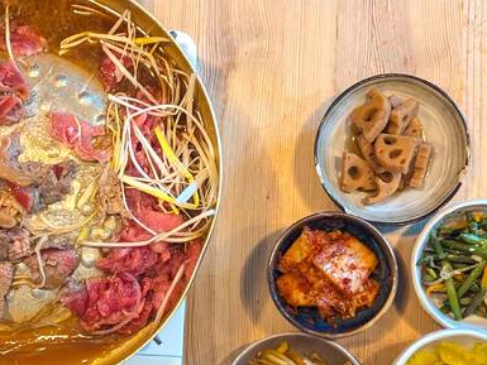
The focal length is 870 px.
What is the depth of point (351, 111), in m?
0.691
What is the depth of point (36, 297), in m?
0.718
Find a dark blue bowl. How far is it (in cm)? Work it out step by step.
Location: (378, 274)
Opposite edges: (308, 332), (367, 222)
Span in the image = sqrt((367 - 308)**2 + (332 - 222)**2) = 125 px
True span ~ 9.7 cm
Distance from the camera = focal length * true span / span in the image = 870 * 9.7 / 125 = 67.5 cm
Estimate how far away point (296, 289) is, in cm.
67.8
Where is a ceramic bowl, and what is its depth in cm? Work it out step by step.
Location: (434, 133)
Opposite edges: (314, 157), (469, 143)
Span in the image = sqrt((469 - 314)**2 + (157 - 143)**2) = 156 px
True span ~ 12.4 cm
Distance from the camera = focal length * true span / span in the image = 870 * 12.4 / 156 = 69.2 cm
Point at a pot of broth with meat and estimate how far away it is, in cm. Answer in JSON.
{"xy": [71, 220], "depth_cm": 71.7}
